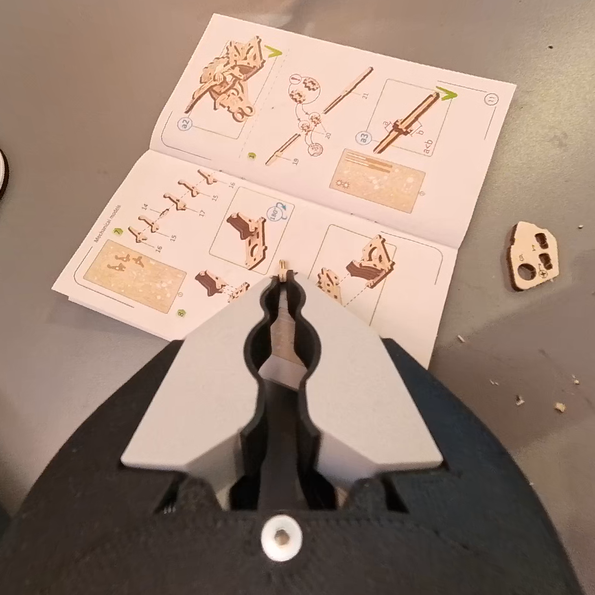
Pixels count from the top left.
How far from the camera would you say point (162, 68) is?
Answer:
18.9 centimetres
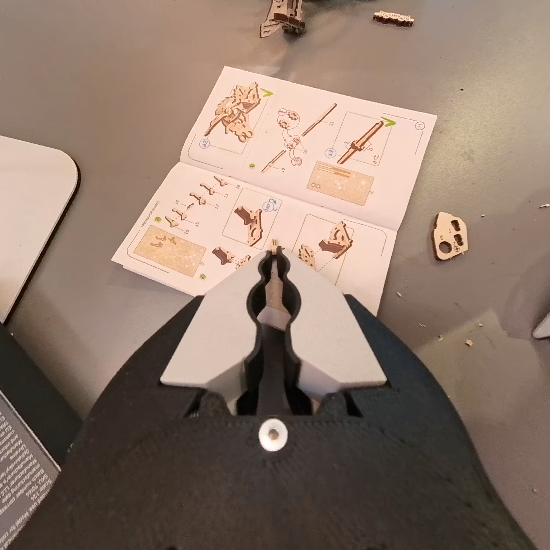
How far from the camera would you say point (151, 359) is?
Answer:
6.9 centimetres
